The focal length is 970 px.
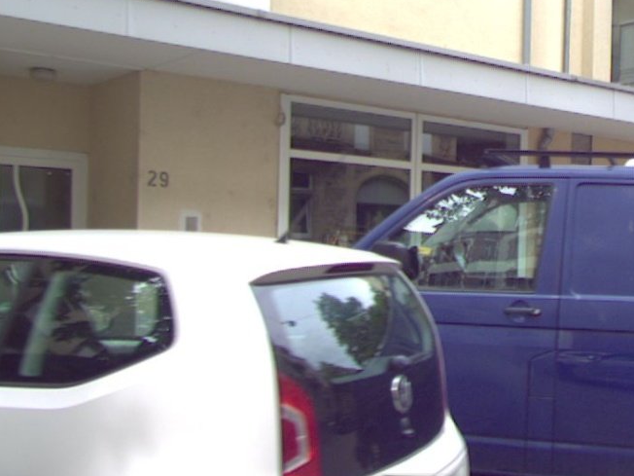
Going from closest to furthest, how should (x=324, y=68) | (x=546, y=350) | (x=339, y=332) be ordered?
1. (x=339, y=332)
2. (x=546, y=350)
3. (x=324, y=68)

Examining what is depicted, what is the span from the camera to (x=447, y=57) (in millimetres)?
10066

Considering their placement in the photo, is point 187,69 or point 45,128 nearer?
point 187,69

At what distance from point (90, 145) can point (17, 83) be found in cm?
93

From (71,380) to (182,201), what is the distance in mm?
6959

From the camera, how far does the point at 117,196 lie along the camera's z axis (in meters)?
10.3

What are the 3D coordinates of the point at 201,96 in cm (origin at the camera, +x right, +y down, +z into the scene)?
(-114, -139, 1024)

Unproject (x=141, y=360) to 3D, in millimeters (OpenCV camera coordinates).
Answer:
(-534, 369, 3100)

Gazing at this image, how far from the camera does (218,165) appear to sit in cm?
1032

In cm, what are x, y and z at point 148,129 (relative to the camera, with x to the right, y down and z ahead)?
(-163, -102, 990)

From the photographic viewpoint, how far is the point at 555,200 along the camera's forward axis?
5049 mm

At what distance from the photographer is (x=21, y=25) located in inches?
325

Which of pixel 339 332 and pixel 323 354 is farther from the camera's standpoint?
pixel 339 332

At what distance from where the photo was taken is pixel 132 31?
824 centimetres

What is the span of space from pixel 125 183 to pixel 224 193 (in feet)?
3.21

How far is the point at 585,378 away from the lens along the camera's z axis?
4839mm

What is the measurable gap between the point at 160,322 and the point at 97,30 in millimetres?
5570

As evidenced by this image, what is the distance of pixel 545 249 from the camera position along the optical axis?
500 cm

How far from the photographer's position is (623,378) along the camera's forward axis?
15.7 ft

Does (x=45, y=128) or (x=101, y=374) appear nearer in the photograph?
(x=101, y=374)

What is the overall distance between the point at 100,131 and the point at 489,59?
13.8 ft

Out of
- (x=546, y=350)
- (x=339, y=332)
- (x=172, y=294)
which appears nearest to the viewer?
(x=172, y=294)

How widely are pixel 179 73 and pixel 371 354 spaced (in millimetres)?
6792
